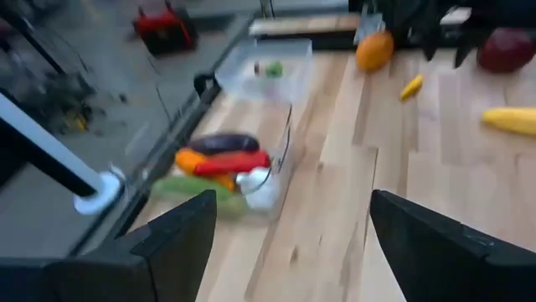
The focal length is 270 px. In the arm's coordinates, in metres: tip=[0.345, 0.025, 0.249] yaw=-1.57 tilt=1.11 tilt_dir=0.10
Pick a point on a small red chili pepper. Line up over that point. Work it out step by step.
Small red chili pepper: at (239, 162)
Going straight down, the gripper lands: below the image
Offset right in the image ≈ -0.103 m
Offset up in the image ≈ 0.215 m
Image right, in the arm's axes = (cos(yaw), sin(yaw)) = (cos(-1.57), sin(-1.57)) = (0.001, -1.000)
Image up, in the arm's axes = (-sin(yaw), cos(yaw)) = (1.000, 0.001)
Move = offset right × image right + offset up × image up = -0.103 × (0.001, -1.000) + 0.215 × (1.000, 0.001) = (0.215, 0.103) m
Target = tip + move = (0.345, 0.025) + (0.215, 0.103) = (0.560, 0.128) m
Distance to move = √(0.215² + 0.103²) = 0.238 m
Lined up before moving (within 0.02 m)? 0.238 ≥ 0.02, so no
